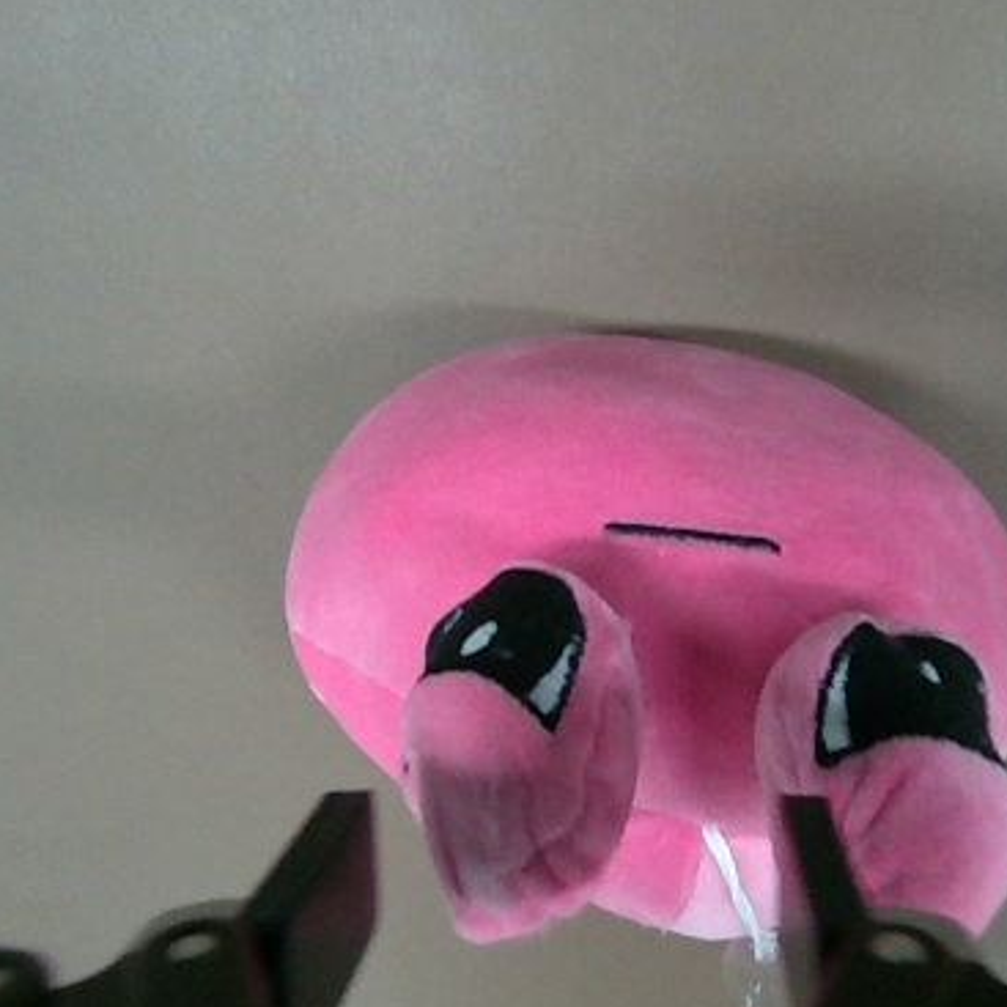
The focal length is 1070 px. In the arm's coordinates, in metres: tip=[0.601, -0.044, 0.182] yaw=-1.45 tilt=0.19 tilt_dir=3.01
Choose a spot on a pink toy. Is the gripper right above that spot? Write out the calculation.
Pink toy: at (659, 635)
Going straight down, the gripper lands at: (572, 883)
Offset right in the picture ≈ 0.013 m
Offset up in the picture ≈ 0.024 m
Picture right, in the arm's axes = (cos(yaw), sin(yaw)) = (cos(-1.45), sin(-1.45)) = (0.121, -0.993)
Picture up, in the arm's axes = (-sin(yaw), cos(yaw)) = (0.993, 0.121)
Move = offset right × picture right + offset up × picture up = 0.013 × (0.121, -0.993) + 0.024 × (0.993, 0.121) = (0.025, -0.010) m
Target = tip + move = (0.601, -0.044) + (0.025, -0.010) = (0.626, -0.054) m
Distance to move = √(0.025² + (-0.010)²) = 0.027 m
Lined up (within 0.02 m)? 0.027 ≥ 0.02, so no
